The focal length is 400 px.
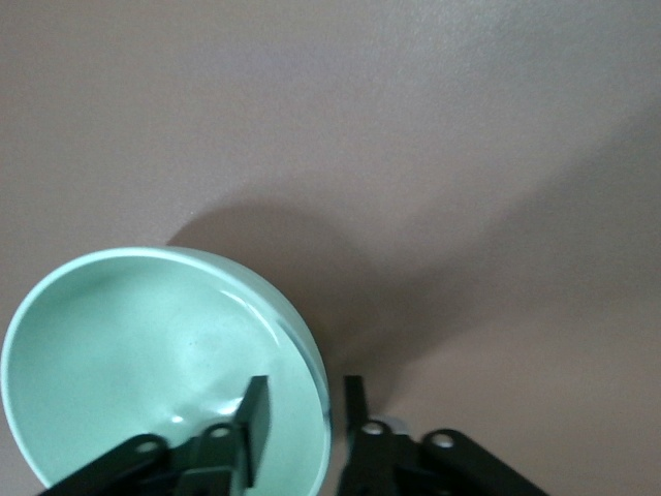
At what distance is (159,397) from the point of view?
19.4cm

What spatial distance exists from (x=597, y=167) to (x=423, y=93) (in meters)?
0.079

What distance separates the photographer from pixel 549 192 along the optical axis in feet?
0.557

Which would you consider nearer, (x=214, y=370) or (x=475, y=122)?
(x=475, y=122)

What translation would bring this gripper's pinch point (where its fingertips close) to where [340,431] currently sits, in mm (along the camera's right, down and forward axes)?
(15, 33, 40)

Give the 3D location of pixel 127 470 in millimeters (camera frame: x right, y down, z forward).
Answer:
(-51, 55, 98)

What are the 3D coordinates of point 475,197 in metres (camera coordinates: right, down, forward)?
(0.062, -0.023, 0.174)

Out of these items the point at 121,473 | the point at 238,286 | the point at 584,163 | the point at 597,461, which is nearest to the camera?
the point at 121,473

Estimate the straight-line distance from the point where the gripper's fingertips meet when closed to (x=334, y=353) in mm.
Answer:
37

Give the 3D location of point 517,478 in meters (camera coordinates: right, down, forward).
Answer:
(0.044, 0.054, 0.094)

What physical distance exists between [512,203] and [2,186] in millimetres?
249

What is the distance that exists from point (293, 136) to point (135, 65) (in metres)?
0.080

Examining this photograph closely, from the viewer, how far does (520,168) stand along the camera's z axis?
169 millimetres

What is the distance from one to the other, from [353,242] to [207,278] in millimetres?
68

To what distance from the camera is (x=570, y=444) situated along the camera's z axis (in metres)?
0.192

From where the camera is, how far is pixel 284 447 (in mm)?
175

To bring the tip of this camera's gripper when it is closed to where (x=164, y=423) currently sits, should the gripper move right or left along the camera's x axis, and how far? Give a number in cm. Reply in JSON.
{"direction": "left", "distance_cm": 7.1}

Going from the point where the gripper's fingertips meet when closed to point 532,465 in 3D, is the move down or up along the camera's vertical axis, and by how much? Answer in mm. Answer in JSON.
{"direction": "down", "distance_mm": 47}

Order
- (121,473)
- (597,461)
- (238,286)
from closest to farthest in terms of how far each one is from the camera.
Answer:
(121,473) → (238,286) → (597,461)

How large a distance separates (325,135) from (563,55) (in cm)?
10.1

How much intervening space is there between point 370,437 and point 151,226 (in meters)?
0.146

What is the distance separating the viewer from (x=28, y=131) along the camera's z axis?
0.638 feet

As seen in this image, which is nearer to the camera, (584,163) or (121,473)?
(121,473)

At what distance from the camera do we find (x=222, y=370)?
19.2 cm

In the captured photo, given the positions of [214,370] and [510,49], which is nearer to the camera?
[510,49]

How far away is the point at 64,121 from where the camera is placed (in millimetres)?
191

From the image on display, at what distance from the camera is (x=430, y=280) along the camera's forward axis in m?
0.185
